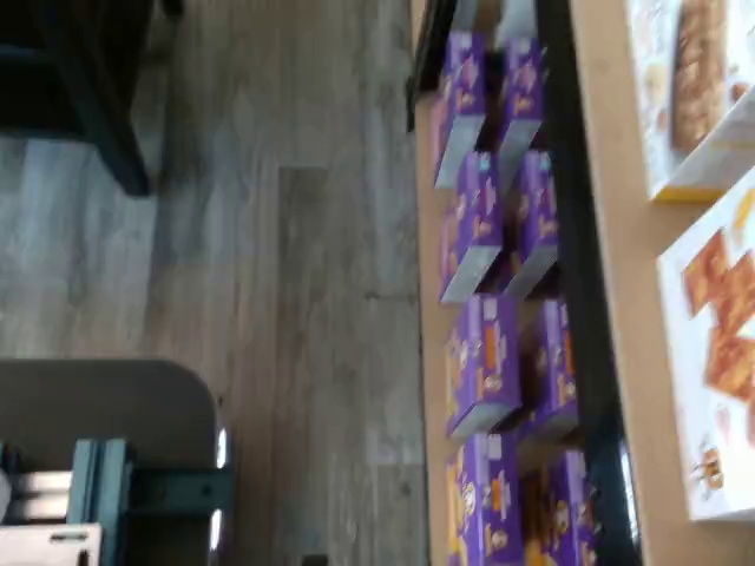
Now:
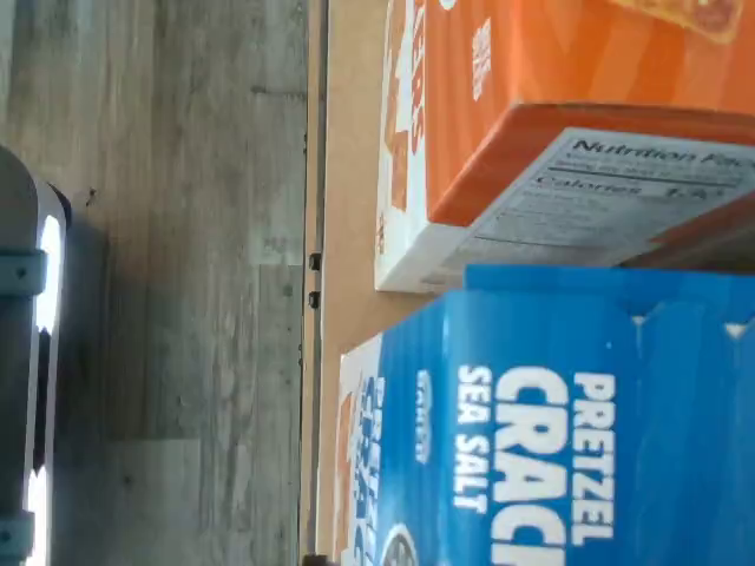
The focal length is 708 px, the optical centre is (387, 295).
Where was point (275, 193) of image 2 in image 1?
[390, 393]
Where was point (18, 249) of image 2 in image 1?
[199, 469]
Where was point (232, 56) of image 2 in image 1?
[347, 267]
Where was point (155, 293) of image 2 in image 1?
[278, 496]
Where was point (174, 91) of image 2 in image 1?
[295, 300]
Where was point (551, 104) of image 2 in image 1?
out of view
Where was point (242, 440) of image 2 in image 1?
out of view
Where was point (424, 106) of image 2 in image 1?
out of view
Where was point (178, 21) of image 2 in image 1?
[299, 239]
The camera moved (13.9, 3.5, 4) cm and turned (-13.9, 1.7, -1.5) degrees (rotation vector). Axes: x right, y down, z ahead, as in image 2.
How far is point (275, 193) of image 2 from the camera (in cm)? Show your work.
Same point in image 1: (390, 393)
Lens distortion: small
Corrected for the turn = (390, 393) rotated by (13.9, -1.7, 1.5) degrees = (369, 220)
Shift in x = 369 - 275 = 94 px
Pixels from centre = 369 - 387 = -18 px
Depth = (focal length * move right - pixels from centre * move ahead) / shift = (708 * 13.9 - (-18) * 4) / 94 = (9841.2 - (-72)) / 94 = 9913.2 / 94 = 105.5 cm
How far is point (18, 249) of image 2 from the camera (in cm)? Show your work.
Same point in image 1: (199, 469)
Lens distortion: small
Corrected for the turn = (199, 469) rotated by (13.9, -1.7, 1.5) degrees = (180, 289)
Shift in x = 180 - 18 = 162 px
Pixels from centre = 180 - 387 = -207 px
Depth = (focal length * move right - pixels from centre * move ahead) / shift = (708 * 13.9 - (-207) * 4) / 162 = (9841.2 - (-828)) / 162 = 10669.2 / 162 = 65.9 cm
